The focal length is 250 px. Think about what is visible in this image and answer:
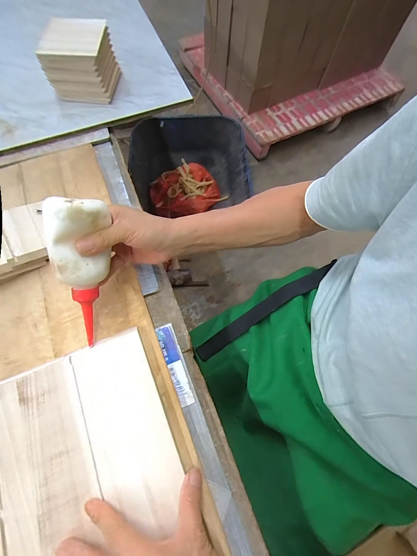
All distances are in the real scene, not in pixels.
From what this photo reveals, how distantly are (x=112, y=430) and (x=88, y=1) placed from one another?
36.05 inches

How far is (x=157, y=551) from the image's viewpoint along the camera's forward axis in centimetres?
20.9

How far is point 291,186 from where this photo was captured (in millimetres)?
347

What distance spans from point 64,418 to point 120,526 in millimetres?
121

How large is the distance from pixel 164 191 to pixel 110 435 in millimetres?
1057

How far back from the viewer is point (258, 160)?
4.382 feet

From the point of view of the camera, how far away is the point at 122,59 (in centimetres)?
51.1

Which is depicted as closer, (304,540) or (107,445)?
(107,445)

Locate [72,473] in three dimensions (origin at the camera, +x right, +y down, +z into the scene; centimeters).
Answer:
(-14.4, 20.6, 26.4)

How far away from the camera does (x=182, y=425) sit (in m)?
0.288

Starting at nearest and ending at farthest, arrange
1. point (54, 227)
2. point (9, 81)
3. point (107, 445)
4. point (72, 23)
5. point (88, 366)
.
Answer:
point (54, 227)
point (107, 445)
point (88, 366)
point (72, 23)
point (9, 81)

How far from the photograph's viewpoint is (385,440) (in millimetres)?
240

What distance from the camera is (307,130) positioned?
52.78 inches

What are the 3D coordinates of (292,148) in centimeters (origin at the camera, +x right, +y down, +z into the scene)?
(46.1, -71.2, 136.6)

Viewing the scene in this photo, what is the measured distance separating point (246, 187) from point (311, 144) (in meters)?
0.629

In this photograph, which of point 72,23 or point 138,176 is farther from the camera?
point 138,176

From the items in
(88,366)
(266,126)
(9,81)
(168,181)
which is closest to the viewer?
(88,366)

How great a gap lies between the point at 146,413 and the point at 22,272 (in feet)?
0.847

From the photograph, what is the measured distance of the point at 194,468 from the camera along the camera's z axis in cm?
26.7

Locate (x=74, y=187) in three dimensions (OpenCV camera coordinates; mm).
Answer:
(-219, -149, 410)

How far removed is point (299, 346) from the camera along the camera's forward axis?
1.130 ft

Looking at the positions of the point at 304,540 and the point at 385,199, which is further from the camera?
the point at 304,540

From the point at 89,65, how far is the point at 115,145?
0.119 metres
